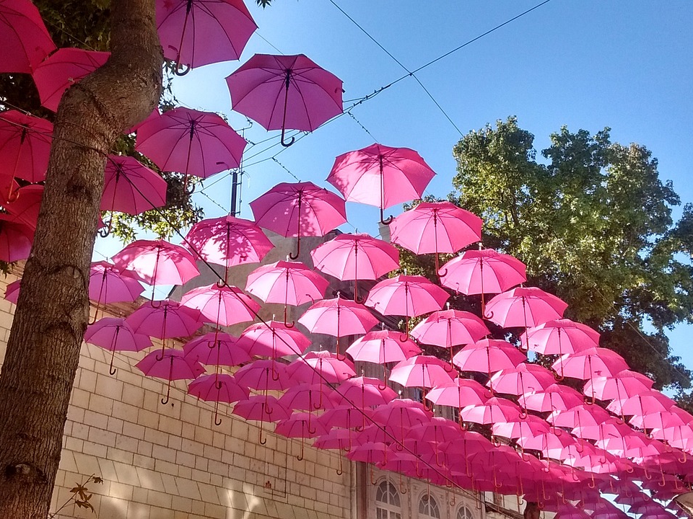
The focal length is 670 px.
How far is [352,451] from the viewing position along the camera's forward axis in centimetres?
1267

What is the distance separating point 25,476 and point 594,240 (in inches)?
532

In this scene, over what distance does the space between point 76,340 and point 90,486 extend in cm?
739

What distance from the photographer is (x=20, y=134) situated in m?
5.73

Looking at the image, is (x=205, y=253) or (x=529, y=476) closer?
(x=205, y=253)

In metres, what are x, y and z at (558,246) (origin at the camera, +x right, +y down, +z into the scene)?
(4.54, -0.27, 14.50)

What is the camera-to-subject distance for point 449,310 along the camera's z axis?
33.3 feet

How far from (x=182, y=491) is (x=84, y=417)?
7.69 ft

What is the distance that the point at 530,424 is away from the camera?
1257 cm

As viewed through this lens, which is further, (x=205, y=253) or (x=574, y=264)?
(x=574, y=264)

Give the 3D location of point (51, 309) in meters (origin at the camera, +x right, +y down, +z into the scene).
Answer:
(-1.44, 0.25, 3.21)

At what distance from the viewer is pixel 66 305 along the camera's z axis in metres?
3.26

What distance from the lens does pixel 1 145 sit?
579 cm

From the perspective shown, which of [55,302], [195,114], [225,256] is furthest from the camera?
[225,256]

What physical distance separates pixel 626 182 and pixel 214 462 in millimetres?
11220

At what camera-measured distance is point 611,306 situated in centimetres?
1546

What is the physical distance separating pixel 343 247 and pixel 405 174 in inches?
64.0

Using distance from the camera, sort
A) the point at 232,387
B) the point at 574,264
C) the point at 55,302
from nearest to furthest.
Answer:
the point at 55,302 < the point at 232,387 < the point at 574,264

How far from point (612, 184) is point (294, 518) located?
10.5 meters

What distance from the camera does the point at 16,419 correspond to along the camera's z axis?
2926 millimetres

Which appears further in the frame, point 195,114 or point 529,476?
point 529,476

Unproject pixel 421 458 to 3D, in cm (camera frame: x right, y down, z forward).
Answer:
(148, 398, 1335)

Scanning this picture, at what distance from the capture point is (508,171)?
54.4ft
